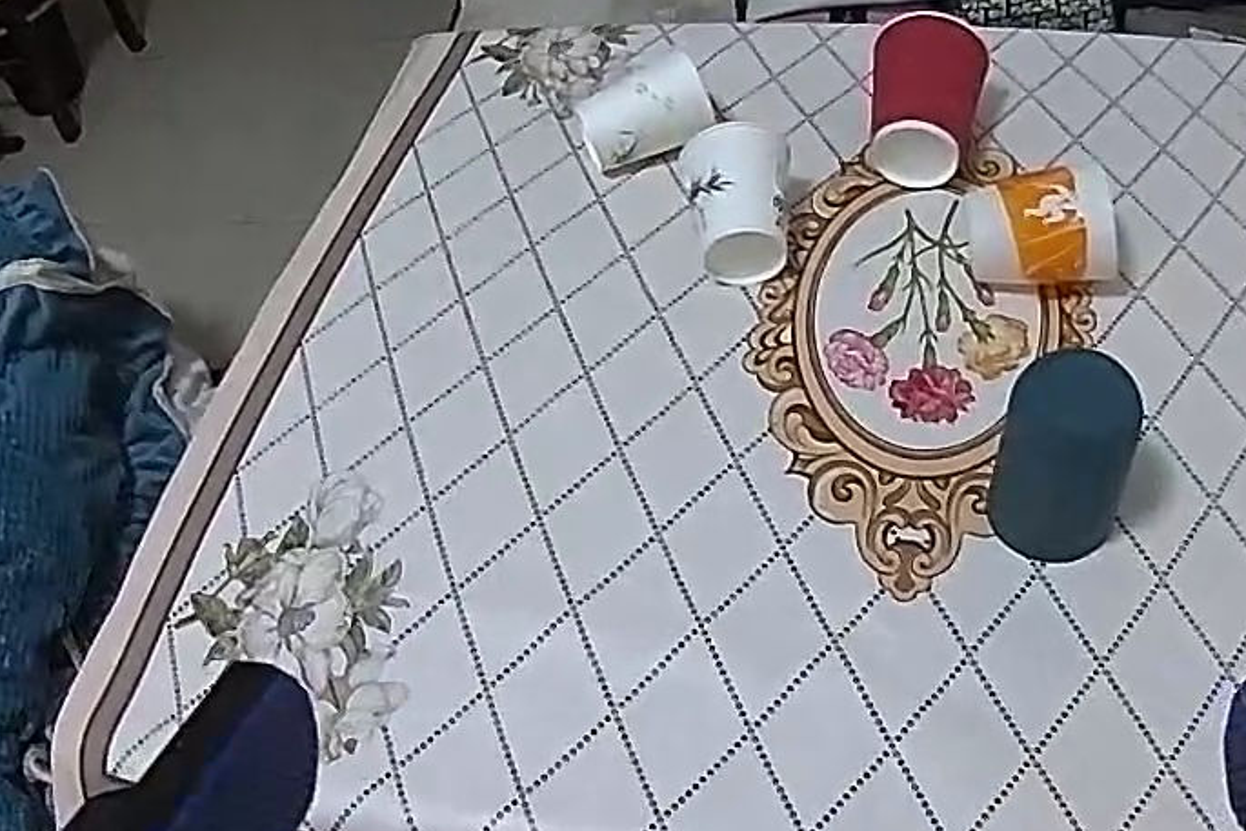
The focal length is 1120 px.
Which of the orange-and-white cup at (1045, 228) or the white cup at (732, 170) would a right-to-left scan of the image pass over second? the white cup
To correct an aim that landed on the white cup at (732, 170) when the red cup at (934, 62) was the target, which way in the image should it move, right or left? right
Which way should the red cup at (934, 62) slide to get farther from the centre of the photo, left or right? right
